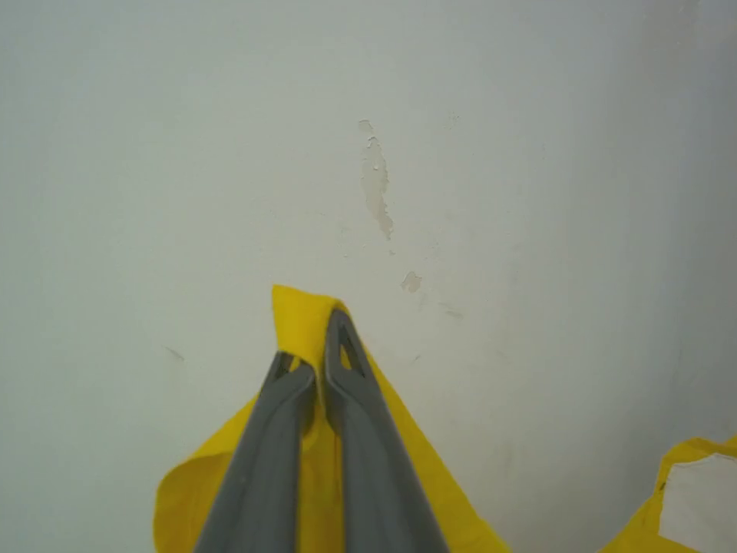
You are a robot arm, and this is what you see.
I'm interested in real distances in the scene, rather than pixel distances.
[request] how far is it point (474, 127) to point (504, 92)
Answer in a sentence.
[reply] It's about 40mm.
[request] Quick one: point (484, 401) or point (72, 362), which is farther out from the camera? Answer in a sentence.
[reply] I think point (484, 401).
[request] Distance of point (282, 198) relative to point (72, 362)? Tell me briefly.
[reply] ~166mm
